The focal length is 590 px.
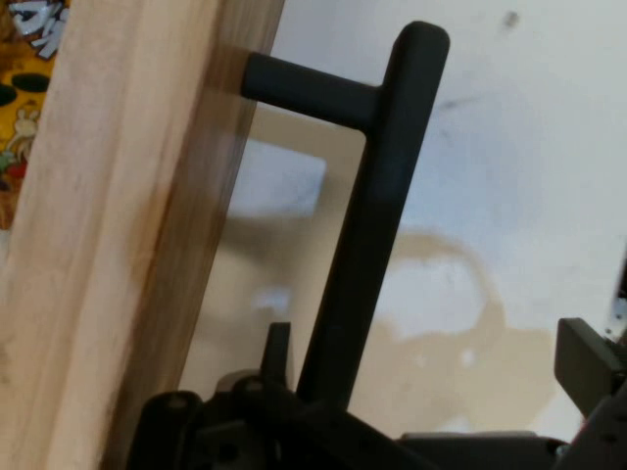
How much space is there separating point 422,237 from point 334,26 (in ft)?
0.31

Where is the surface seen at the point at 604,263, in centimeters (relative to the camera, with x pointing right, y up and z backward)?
(11.9, -1.2, -24.6)

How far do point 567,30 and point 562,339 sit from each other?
0.14 m

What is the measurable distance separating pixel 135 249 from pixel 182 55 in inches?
1.48

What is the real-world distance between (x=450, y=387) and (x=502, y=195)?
82mm

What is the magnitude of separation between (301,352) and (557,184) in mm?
126

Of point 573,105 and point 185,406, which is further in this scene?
point 573,105

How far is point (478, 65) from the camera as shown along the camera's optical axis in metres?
0.24

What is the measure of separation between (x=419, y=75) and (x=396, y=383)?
0.439 feet

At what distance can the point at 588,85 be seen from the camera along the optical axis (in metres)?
0.24

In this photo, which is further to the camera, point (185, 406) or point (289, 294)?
point (289, 294)

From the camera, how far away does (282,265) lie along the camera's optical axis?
24.4 centimetres

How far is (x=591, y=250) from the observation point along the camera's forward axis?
0.805 ft

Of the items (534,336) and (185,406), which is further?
(534,336)

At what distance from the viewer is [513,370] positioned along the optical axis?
245 millimetres

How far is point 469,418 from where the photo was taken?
245 mm

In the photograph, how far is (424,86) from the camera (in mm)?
163

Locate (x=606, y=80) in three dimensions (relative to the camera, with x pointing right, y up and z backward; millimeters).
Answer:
(120, 63, -245)

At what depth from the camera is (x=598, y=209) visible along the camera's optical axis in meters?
0.24

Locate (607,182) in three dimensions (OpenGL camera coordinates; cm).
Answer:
(12.0, 2.1, -24.5)

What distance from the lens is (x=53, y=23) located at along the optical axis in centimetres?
23.4
